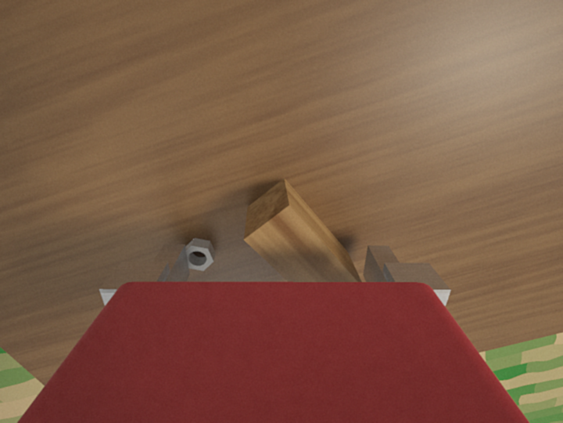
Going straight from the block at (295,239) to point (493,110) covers 12.1 centimeters.
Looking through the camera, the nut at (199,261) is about 17.1 centimeters away.
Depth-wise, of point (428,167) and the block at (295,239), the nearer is the block at (295,239).
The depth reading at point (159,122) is 13.8 centimeters.
